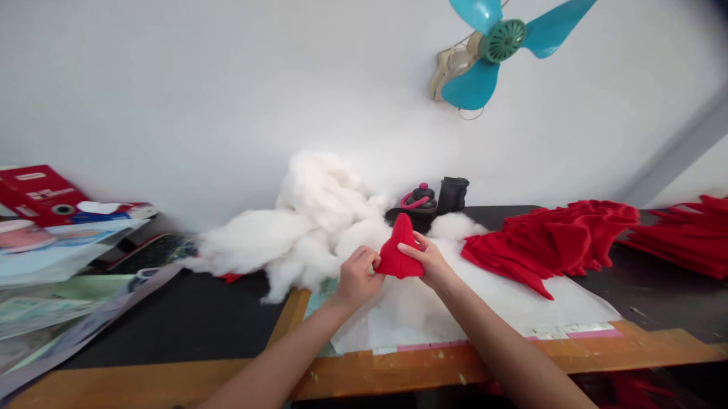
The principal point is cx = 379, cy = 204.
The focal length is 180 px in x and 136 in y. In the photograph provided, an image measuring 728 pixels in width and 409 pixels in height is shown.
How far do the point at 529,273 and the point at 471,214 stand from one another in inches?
16.40

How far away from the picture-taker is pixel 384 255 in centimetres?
30.1

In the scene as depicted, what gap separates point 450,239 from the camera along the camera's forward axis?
50.1 centimetres

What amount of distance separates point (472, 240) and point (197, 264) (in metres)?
0.65

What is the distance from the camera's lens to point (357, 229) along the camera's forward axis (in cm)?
40.5

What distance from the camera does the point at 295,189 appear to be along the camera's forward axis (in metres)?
0.41

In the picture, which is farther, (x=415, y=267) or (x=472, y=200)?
(x=472, y=200)

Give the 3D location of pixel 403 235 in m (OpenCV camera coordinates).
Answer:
(0.042, 0.073, 0.321)

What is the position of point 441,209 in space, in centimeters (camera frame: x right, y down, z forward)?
(23.2, 2.4, 68.0)

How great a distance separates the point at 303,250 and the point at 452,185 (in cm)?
49.6

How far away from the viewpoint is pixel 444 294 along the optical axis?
11.31 inches

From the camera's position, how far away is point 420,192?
646mm

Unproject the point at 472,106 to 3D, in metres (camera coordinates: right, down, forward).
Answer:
(0.192, -0.271, 0.373)

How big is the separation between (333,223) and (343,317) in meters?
0.25

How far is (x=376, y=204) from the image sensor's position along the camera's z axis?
2.059ft

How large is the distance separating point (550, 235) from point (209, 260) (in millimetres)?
748

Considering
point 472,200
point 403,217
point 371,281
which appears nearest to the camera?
point 371,281

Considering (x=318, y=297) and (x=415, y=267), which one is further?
(x=318, y=297)

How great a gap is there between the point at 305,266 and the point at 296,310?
3.88 inches

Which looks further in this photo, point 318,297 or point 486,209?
point 486,209

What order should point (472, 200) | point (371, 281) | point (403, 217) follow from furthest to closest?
point (472, 200)
point (403, 217)
point (371, 281)

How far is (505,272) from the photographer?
1.298ft

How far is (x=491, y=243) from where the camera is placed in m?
0.44
